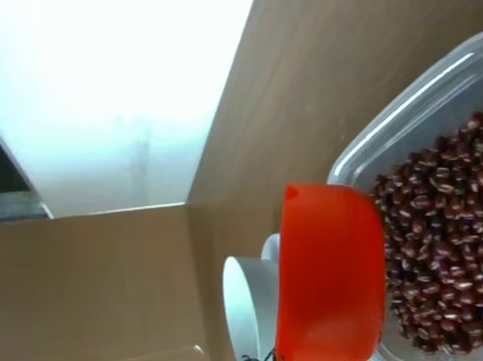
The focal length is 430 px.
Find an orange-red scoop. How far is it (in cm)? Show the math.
Location: (332, 237)
Edge pixels: (280, 276), (384, 281)
Apparent span = √((384 − 280)² + (281 − 276)²) = 104 px
Actual span ≈ 2.8 cm
Depth = focal length × actual span / apparent span = 430 × 2.8 / 104 = 11.6 cm
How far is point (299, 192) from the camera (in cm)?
12.0
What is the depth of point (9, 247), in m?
1.119
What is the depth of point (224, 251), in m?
0.851
